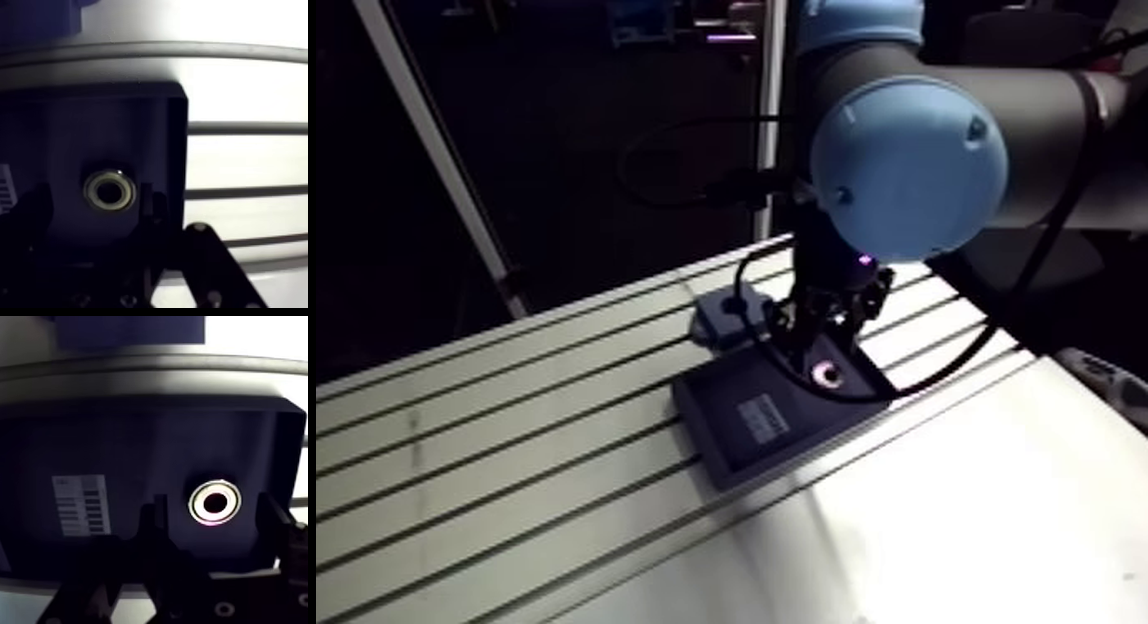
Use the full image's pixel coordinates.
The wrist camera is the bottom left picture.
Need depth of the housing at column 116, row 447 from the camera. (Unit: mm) 191
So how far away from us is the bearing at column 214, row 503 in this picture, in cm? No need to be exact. 20
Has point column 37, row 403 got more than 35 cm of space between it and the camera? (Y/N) N
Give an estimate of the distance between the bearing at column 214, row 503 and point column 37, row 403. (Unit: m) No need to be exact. 0.13
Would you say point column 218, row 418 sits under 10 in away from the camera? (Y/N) Y
